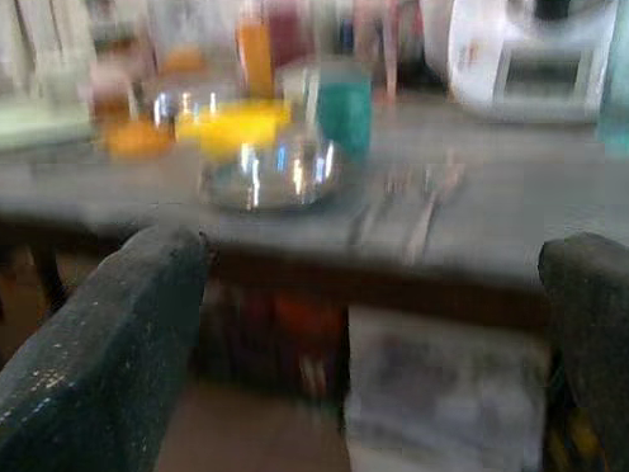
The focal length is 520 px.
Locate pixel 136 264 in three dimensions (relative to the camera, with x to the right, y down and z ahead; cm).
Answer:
(-2.8, 0.4, 8.0)

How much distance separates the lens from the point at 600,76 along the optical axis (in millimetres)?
662

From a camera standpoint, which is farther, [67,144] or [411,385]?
[411,385]

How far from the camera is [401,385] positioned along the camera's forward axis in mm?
916

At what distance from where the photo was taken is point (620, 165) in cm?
54.3

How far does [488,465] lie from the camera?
79.6 centimetres

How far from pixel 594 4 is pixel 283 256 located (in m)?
0.577

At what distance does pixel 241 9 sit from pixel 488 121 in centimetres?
67.4

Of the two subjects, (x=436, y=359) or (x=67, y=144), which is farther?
(x=436, y=359)

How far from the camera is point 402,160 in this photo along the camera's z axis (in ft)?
1.974

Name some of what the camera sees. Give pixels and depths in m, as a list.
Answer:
- teal cup (345, 109): 0.554 m

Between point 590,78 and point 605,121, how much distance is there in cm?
10.1

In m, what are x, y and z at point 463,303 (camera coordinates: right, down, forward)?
(0.121, 0.055, 0.419)

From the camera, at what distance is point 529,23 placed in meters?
0.720

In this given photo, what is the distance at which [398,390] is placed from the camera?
2.981 ft

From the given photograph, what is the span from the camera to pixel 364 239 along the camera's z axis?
1.456 feet

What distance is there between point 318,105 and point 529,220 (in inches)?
9.99

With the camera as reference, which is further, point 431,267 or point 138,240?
point 431,267
